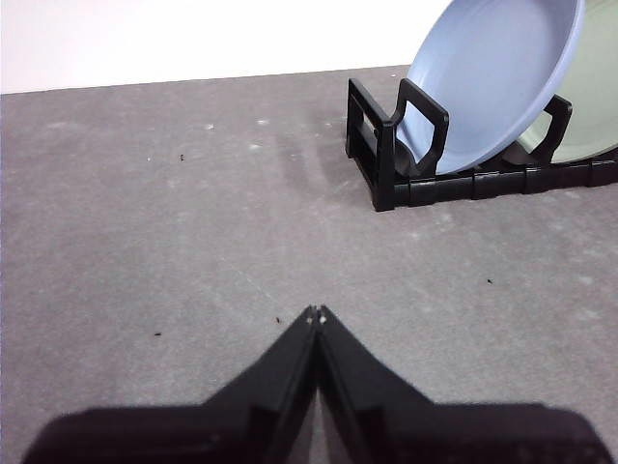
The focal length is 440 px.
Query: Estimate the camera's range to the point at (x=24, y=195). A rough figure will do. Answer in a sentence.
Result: The point at (x=24, y=195) is at a depth of 40 cm.
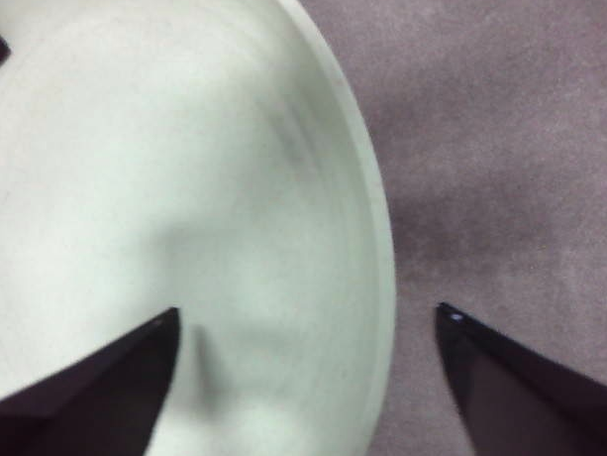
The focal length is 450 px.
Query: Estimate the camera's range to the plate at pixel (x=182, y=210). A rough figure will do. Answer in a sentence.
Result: The plate at pixel (x=182, y=210) is at a depth of 14 cm.
